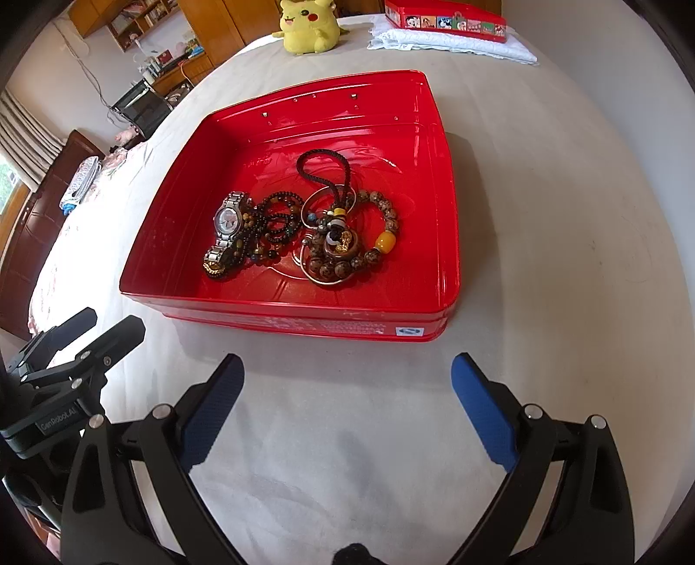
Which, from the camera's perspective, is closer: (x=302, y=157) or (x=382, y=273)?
(x=382, y=273)

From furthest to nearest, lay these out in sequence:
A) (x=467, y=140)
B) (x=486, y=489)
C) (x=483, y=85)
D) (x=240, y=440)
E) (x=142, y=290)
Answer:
(x=483, y=85)
(x=467, y=140)
(x=142, y=290)
(x=240, y=440)
(x=486, y=489)

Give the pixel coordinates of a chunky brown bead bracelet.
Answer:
(382, 209)

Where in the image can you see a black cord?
(322, 163)

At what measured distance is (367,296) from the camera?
18.5 cm

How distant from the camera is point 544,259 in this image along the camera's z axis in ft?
0.540

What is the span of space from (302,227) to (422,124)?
0.166 metres

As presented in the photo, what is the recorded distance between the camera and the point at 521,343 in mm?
148

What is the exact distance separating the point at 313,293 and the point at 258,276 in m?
0.054

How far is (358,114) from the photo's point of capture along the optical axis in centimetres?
24.0

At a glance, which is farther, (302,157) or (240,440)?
(302,157)

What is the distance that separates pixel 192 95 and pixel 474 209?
75.4 cm

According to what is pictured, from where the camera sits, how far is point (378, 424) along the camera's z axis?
150mm

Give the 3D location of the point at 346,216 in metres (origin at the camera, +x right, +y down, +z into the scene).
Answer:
(-0.002, -0.050, 0.191)

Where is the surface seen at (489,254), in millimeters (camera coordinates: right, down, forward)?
(104, -23, 176)

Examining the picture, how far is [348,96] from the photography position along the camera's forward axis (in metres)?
0.220

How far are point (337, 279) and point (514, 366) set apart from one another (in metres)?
0.137

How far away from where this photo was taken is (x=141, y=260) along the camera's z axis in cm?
18.3

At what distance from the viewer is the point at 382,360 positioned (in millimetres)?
166
